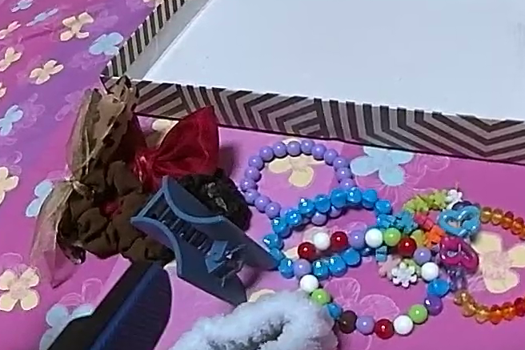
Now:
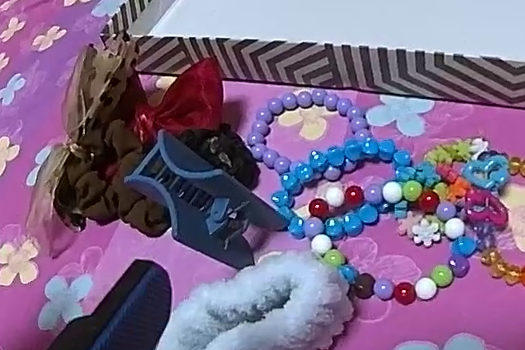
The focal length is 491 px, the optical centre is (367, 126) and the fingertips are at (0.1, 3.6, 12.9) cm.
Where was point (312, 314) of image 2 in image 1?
[303, 346]
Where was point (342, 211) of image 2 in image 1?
[327, 253]
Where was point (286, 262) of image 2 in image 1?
[281, 300]
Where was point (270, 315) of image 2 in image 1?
[264, 347]
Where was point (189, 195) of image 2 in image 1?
[188, 235]
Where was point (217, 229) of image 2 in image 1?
[215, 268]
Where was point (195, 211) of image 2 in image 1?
[194, 250]
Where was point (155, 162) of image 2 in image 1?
[158, 205]
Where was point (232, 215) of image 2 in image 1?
[229, 256]
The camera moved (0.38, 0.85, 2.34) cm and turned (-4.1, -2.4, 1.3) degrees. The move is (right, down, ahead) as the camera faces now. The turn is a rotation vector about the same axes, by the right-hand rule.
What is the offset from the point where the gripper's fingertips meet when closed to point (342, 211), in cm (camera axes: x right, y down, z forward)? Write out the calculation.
In image 1: (327, 253)
Lens distortion: small
Corrected for the turn = (327, 253) rotated by (4.1, 2.4, -1.3) degrees = (351, 216)
Shift in x = 351 − 342 = 9 px, too small to triangulate
Estimated depth ≈ 23.3 cm
Right of the camera = (x − centre x) × depth ÷ focal length = (342 − 367) × 23.3 ÷ 491 = -1.2 cm
Down from the camera = (y − centre y) × depth ÷ focal length = (211 − 126) × 23.3 ÷ 491 = 4.0 cm
Offset = (right, down, depth) − fingertips = (-1.2, 4.0, 23.3) − (0.1, 3.6, 12.9) = (-1.3, 0.4, 10.4) cm
Between the fingers? no
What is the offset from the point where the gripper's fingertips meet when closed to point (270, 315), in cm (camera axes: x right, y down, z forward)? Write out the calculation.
In image 1: (264, 347)
Lens distortion: significant, but it mostly cancels in the depth
Corrected for the turn = (264, 347) rotated by (4.1, 2.4, -1.3) degrees = (292, 306)
Shift in x = 292 − 270 = 22 px
Pixels from centre = 292 − 367 = -75 px
Depth = (focal length × move right − pixels from centre × move ahead) ÷ shift = (491 × 0.38 − (-75) × 2.34) ÷ 22 = (186.58 − (-175.5)) ÷ 22 = 362.08 ÷ 22 = 16.5 cm
Right of the camera ≈ -3.5 cm
Down from the camera ≈ 6.8 cm
Offset = (right, down, depth) − fingertips = (-3.5, 6.8, 16.5) − (0.1, 3.6, 12.9) = (-3.6, 3.2, 3.6) cm
Between the fingers? no
